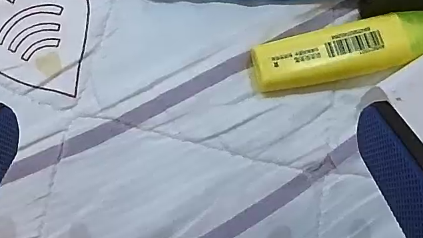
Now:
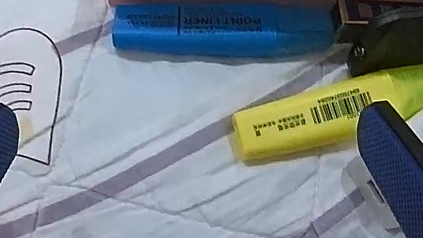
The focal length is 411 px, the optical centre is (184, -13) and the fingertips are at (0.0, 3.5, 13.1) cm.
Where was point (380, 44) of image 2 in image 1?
out of view
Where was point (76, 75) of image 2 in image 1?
[102, 15]
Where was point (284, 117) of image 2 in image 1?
[300, 50]
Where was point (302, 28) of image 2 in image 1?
out of view
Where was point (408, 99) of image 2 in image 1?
[415, 40]
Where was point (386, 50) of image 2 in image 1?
out of view
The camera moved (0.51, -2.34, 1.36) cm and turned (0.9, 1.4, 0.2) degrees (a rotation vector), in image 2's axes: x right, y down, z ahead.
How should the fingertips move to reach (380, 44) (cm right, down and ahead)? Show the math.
Same point in image 1: out of view, so can't triangulate
Depth by eye ≈ 16.5 cm
Right of the camera ≈ 8.7 cm
Down from the camera ≈ 2.5 cm
Offset = (right, down, depth) - fingertips = (8.7, 2.5, 16.5) - (0.0, 3.5, 13.1) = (8.7, -1.0, 3.4) cm
Between the fingers? no
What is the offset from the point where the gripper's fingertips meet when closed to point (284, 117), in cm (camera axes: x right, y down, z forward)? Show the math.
Same point in image 1: (300, 50)
Lens distortion: too large to triangulate
Depth by eye ≈ 16.0 cm
Right of the camera ≈ 4.1 cm
Down from the camera ≈ 5.3 cm
Offset = (right, down, depth) - fingertips = (4.1, 5.3, 16.0) - (0.0, 3.5, 13.1) = (4.1, 1.8, 2.9) cm
Between the fingers? no
